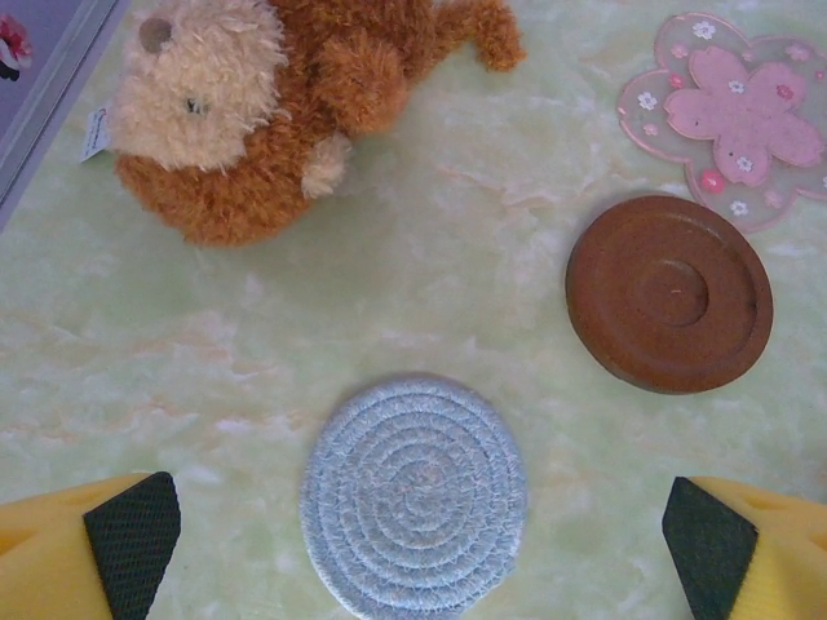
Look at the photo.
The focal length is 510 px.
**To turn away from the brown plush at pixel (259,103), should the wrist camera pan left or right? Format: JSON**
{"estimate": "right"}

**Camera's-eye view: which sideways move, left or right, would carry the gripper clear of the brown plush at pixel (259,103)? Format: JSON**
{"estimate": "right"}

